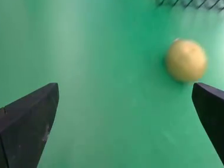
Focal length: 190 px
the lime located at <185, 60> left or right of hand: Right.
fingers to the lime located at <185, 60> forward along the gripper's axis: 13.1 cm.
